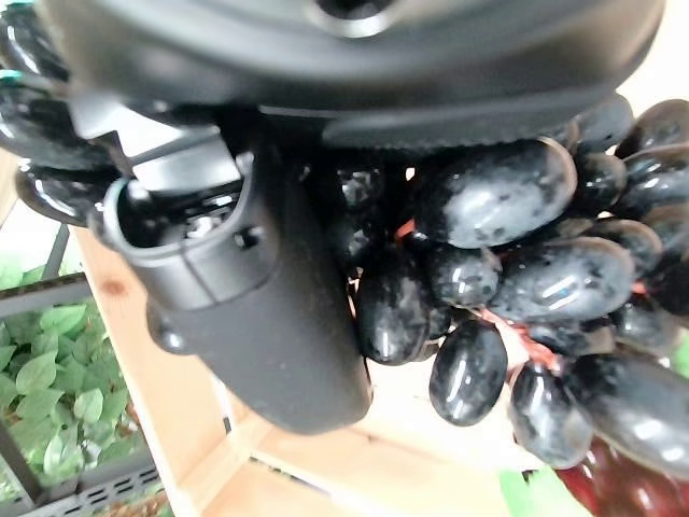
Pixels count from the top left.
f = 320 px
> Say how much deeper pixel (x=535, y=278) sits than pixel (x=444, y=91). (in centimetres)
2.4 cm
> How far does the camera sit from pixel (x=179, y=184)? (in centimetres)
5.6 cm
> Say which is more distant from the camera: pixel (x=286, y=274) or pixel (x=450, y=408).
pixel (x=450, y=408)
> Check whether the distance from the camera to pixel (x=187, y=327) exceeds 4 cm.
yes
